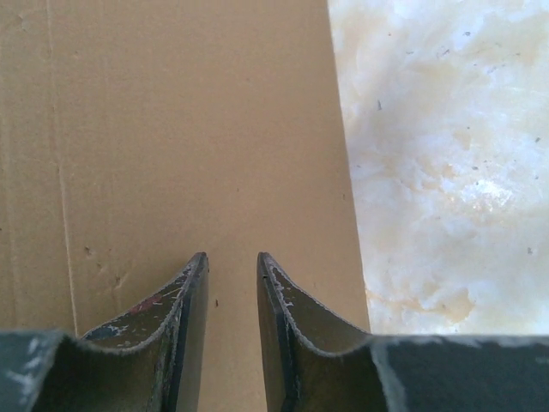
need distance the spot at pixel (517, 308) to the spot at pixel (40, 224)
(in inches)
8.6
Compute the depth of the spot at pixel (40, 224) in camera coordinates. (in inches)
4.2
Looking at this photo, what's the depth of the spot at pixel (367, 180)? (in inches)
9.6
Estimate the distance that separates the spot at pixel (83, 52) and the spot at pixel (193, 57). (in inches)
1.8
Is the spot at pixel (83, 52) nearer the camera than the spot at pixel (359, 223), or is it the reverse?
spot at pixel (83, 52)
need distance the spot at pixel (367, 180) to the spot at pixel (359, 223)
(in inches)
1.1
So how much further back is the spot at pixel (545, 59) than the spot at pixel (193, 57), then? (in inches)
1.3
